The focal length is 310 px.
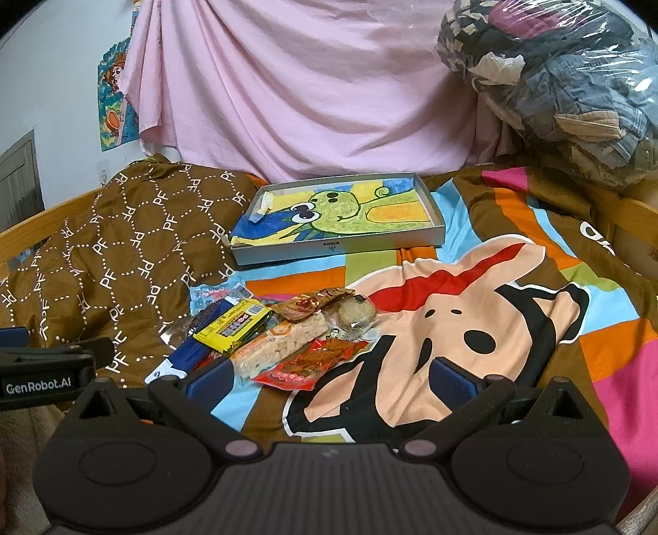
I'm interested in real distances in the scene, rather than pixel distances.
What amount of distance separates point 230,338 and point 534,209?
525 millimetres

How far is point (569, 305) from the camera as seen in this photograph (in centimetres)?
24.0

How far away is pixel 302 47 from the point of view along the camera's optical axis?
0.557 meters

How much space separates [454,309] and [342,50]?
24.60 inches

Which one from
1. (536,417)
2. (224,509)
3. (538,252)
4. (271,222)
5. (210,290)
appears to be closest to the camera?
(224,509)

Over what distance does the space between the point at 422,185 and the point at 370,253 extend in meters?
0.221

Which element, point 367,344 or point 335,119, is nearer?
point 367,344

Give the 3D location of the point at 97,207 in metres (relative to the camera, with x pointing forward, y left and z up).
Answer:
(0.457, 0.463, 0.155)

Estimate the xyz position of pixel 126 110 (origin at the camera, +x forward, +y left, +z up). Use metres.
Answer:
(0.670, 0.637, 0.547)

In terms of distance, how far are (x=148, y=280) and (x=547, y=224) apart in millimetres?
673

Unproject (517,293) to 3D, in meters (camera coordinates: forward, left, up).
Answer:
(0.298, -0.209, -0.008)

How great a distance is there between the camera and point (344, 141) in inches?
25.39

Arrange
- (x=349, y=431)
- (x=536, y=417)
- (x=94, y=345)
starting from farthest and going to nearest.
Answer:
1. (x=349, y=431)
2. (x=94, y=345)
3. (x=536, y=417)

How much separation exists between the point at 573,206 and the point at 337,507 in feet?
1.891

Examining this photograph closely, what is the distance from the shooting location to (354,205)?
595 mm

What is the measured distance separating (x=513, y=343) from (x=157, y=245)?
0.549 metres

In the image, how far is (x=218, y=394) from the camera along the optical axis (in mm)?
107

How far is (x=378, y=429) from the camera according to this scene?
0.248m

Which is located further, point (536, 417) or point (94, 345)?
point (94, 345)

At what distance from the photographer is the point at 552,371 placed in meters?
0.198

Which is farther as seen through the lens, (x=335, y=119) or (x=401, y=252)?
(x=335, y=119)

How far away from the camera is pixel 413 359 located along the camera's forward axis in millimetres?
316

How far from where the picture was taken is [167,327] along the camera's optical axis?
374mm
